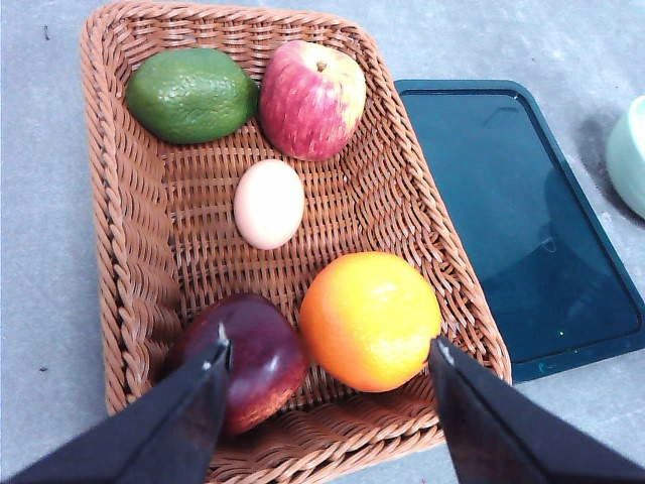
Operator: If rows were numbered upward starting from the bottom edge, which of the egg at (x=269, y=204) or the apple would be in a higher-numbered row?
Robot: the apple
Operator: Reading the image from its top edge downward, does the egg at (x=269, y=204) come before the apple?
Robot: no
